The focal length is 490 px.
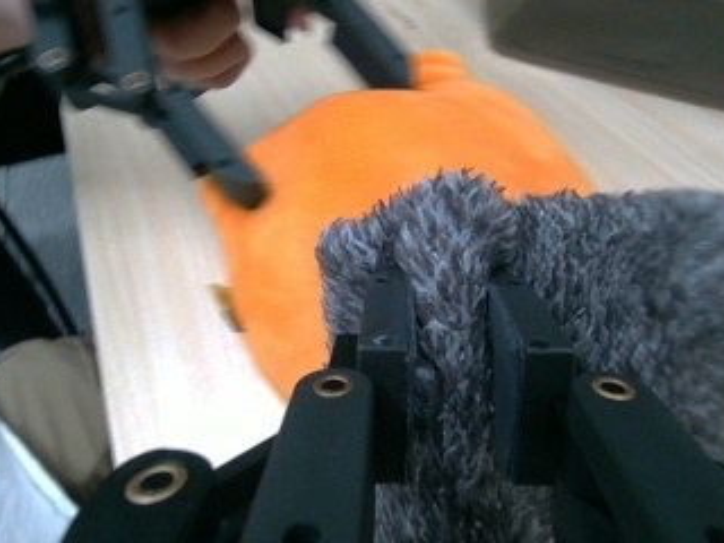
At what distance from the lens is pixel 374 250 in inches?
3.78

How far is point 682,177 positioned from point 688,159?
0.01 meters

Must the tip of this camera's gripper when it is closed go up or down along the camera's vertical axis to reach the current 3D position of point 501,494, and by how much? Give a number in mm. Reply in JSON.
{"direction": "down", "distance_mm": 31}

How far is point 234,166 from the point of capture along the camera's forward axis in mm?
145

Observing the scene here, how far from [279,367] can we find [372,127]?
76mm

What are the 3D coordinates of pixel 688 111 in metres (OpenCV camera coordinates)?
(0.186, -0.091, 0.266)

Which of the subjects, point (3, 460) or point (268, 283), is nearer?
point (268, 283)

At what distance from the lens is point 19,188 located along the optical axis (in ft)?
4.91

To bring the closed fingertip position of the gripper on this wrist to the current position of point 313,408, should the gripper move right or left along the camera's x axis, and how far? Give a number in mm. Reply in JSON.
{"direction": "left", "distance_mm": 23}

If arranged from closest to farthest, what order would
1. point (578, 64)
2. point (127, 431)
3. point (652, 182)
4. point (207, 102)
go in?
point (127, 431) → point (652, 182) → point (578, 64) → point (207, 102)

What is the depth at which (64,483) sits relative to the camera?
0.29 m

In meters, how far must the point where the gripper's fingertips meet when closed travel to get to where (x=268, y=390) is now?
0.12

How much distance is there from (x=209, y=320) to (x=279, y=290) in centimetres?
11.6

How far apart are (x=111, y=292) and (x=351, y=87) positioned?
0.20 meters

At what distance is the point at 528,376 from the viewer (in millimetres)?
67

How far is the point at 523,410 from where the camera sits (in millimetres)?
69

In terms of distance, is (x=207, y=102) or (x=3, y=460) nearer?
(x=3, y=460)

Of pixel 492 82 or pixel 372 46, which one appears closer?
pixel 372 46

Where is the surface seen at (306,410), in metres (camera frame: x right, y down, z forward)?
(-0.007, 0.017, 0.062)

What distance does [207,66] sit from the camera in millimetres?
215

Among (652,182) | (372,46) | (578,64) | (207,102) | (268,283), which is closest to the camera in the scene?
(268,283)

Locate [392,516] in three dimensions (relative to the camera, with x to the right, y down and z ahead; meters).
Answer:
(0.005, 0.040, 0.080)

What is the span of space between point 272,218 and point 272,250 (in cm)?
1.1

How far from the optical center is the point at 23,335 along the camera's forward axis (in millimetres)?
489

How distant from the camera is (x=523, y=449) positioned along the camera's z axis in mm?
71

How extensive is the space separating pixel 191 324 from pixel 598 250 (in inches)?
7.74

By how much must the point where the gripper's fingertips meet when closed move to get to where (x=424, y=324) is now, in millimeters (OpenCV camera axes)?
(-6, 3, -27)
